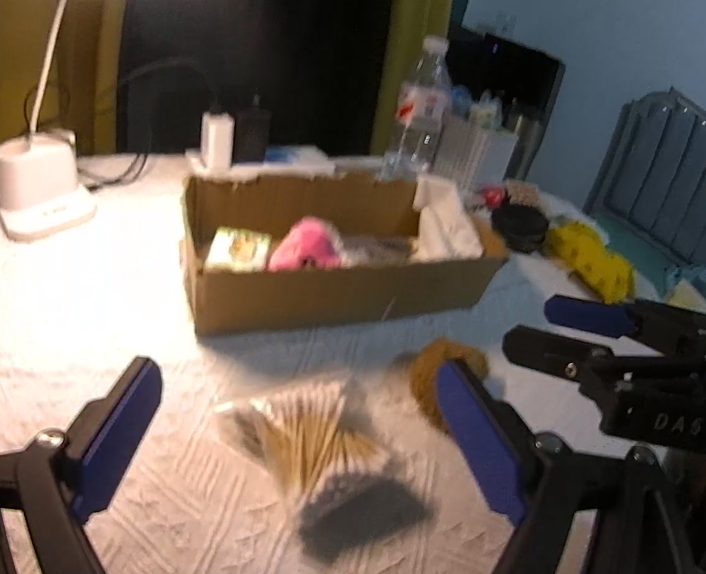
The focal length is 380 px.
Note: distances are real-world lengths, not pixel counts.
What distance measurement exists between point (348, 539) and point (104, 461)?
147 mm

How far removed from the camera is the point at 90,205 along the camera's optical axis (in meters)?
0.306

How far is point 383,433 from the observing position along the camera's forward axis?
0.227m

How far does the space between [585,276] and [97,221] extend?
1.920 ft

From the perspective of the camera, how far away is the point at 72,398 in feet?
0.564

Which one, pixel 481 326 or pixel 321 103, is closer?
pixel 481 326

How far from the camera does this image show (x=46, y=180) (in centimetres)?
27.0

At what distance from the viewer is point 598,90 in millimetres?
1572

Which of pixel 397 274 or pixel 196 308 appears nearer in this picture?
pixel 196 308

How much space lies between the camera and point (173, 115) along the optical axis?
0.738 metres

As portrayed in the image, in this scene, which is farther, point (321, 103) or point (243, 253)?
point (321, 103)

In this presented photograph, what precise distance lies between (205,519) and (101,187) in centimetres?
37.1

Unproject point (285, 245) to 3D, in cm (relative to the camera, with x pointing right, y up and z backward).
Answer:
(-4.6, 2.8, -25.9)

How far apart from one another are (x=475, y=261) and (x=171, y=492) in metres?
0.262

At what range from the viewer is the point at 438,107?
1.446 ft

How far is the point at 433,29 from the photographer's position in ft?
3.043

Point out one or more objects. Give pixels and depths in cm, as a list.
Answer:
- lit desk lamp (42,196): 27.3 cm

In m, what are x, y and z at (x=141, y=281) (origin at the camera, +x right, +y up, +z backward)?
(-0.166, 0.003, -0.266)
